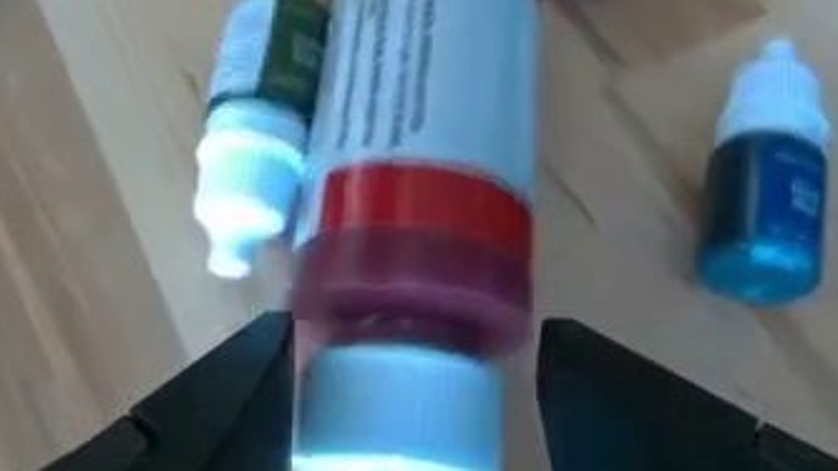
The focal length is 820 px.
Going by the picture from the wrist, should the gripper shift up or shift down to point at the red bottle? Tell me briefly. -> Up in the wrist-cam view.
